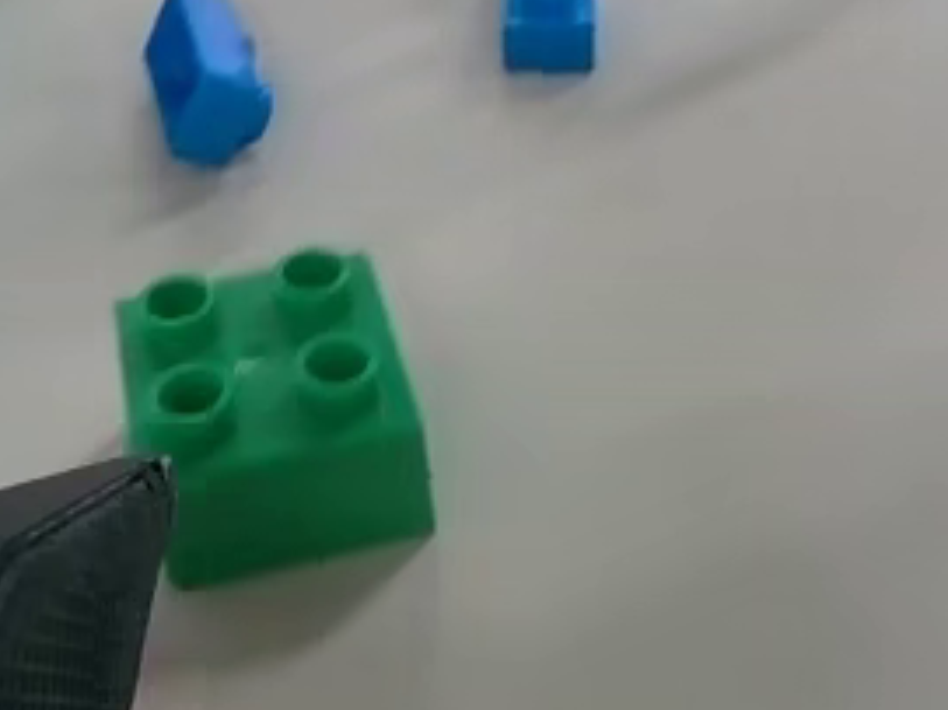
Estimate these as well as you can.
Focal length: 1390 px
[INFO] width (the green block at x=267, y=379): 0.032m.
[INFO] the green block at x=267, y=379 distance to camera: 0.165m.
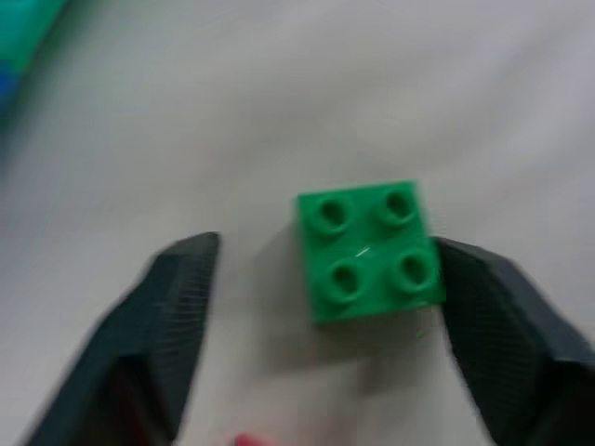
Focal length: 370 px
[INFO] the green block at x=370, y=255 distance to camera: 0.092m.
